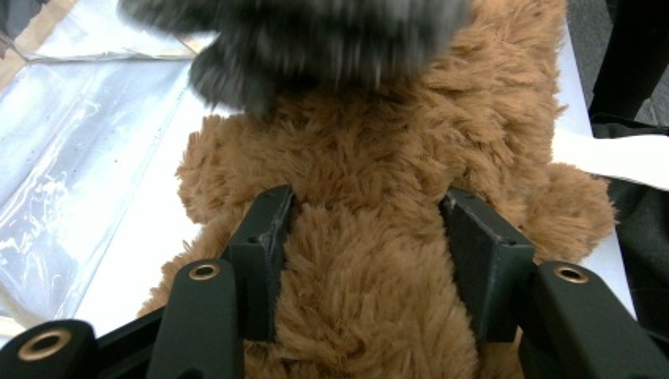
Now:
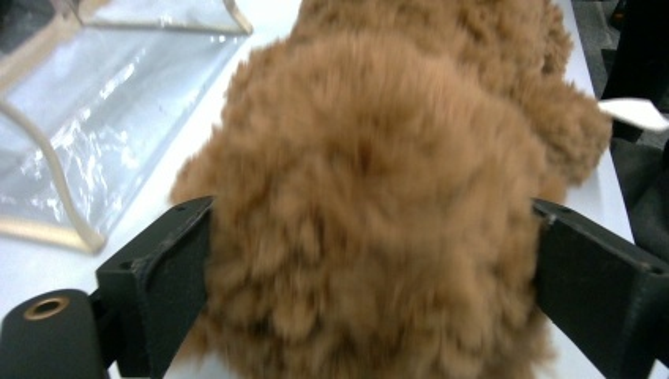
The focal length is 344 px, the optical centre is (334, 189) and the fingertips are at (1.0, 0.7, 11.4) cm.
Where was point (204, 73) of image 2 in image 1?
[160, 111]
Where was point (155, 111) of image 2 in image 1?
[111, 163]
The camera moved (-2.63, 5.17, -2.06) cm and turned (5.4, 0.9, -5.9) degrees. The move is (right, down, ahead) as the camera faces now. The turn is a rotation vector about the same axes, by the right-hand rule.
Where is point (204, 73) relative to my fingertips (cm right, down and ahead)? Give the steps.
In image 1: (160, 111)
Lens distortion: small
Without the rotation = (160, 111) rotated by (-5.4, -0.9, 5.9) degrees = (164, 127)
Shift in y = 127 − 73 = 54 px
Pixels from centre = 127 − 189 = -62 px
Depth = (focal length × move down − pixels from centre × move ahead) ÷ shift = (344 × 5.17 − (-62) × (-2.06)) ÷ 54 = (1778.48 − 127.72) ÷ 54 = 1650.76 ÷ 54 = 30.6 cm
Right of the camera ≈ -11.7 cm
Down from the camera ≈ -10.4 cm
From the fingertips = (right, down, depth) − fingertips = (-11.7, -10.4, 30.6) − (1.0, 0.7, 11.4) = (-12.7, -11.1, 19.2) cm
Would the fingertips close on that exact spot? no
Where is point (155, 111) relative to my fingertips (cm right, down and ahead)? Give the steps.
In image 1: (111, 163)
Lens distortion: small
Without the rotation = (111, 163) rotated by (-5.4, -0.9, 5.9) degrees = (107, 172)
Shift in y = 172 − 111 = 61 px
Pixels from centre = 172 − 189 = -17 px
Depth = (focal length × move down − pixels from centre × move ahead) ÷ shift = (344 × 5.17 − (-17) × (-2.06)) ÷ 61 = (1778.48 − 35.02) ÷ 61 = 1743.46 ÷ 61 = 28.6 cm
Right of the camera ≈ -15.1 cm
Down from the camera ≈ -6.6 cm
From the fingertips = (right, down, depth) − fingertips = (-15.1, -6.6, 28.6) − (1.0, 0.7, 11.4) = (-16.1, -7.3, 17.2) cm
Would the fingertips close on that exact spot? no
